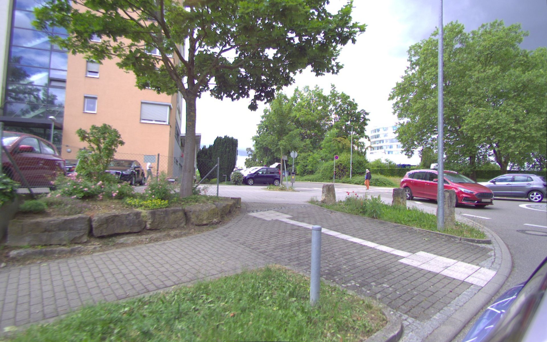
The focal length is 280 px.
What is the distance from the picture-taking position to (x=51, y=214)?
4.88 meters

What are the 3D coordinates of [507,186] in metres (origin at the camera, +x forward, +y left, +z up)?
(16.90, -14.20, -1.07)

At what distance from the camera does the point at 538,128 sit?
2432 centimetres

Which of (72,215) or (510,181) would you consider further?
(510,181)

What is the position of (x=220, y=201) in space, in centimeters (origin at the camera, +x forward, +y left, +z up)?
(744, 129, -85)

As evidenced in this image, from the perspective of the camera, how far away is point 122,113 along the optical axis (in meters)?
22.4

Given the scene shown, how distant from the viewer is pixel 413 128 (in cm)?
3592

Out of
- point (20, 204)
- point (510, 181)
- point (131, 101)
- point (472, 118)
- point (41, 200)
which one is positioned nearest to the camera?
point (20, 204)

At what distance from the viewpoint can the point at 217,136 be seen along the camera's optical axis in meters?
25.4

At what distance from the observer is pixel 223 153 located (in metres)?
24.8

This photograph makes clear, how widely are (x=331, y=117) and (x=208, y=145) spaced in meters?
21.8

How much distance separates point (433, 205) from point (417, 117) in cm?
3127

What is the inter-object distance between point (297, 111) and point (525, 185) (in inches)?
1428

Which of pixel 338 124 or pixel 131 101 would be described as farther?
pixel 338 124

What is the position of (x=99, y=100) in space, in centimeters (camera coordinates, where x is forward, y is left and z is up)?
(2205, 1326, 504)

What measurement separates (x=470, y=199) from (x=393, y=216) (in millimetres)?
7179

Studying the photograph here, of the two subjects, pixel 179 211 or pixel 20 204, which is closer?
pixel 20 204

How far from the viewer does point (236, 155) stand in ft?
83.9

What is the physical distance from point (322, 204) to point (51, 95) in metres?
26.0

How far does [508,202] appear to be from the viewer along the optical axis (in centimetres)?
1461

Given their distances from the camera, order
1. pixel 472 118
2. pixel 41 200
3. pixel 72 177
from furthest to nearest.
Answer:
1. pixel 472 118
2. pixel 72 177
3. pixel 41 200

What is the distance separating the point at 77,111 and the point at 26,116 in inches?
144

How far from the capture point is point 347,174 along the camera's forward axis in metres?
32.0
